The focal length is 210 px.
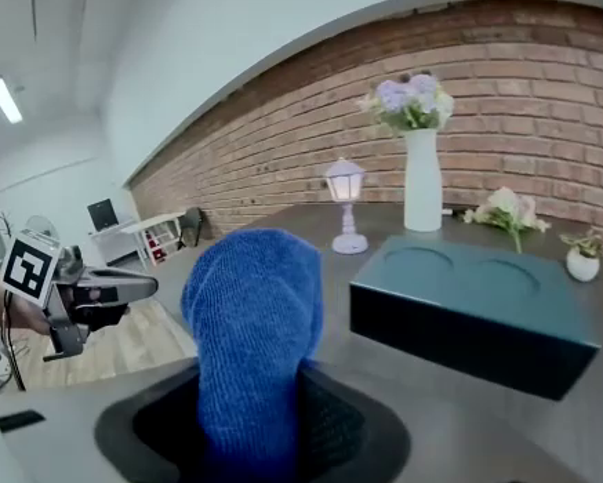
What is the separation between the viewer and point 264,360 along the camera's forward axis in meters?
0.075

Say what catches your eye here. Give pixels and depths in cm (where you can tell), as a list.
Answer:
- blue cloth [251,347]: 7.5 cm
- dark teal box [476,311]
- small lantern [347,199]: 41.8 cm

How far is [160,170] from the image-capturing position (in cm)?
197.6

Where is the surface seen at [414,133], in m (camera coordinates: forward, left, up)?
(0.441, -0.262, 0.243)

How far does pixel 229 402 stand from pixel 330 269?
333 millimetres

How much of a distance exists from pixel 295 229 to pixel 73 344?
0.601 meters

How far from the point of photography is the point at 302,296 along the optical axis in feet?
0.336

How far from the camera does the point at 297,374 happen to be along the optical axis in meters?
0.084

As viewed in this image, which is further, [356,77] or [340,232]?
[356,77]

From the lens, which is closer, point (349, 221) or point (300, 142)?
point (349, 221)

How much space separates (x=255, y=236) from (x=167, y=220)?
2.226 m

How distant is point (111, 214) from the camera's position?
2842 millimetres

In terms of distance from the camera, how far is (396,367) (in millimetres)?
182

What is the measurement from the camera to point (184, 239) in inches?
72.19

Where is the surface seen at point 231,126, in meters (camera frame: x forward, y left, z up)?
(1.142, 0.397, 0.712)

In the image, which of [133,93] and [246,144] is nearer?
[246,144]

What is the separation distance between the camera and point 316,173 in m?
0.958

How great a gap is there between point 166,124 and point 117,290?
1710 mm
